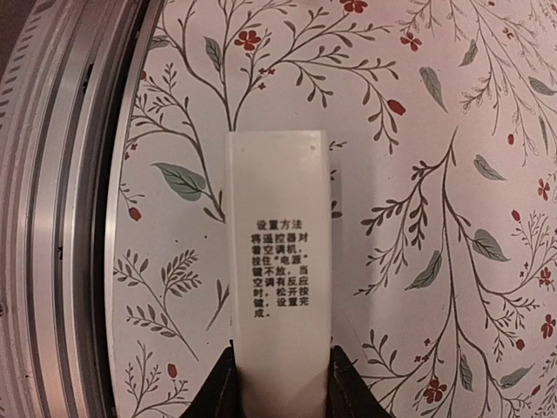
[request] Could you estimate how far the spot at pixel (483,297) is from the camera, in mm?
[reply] 136 mm.
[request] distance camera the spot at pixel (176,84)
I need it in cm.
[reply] 15.7 cm.
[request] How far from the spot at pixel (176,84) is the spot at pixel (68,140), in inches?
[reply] 3.2 in.
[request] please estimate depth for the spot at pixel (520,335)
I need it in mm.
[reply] 132 mm.
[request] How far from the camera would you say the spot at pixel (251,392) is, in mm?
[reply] 77 mm.
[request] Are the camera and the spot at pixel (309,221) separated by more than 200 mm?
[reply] No.
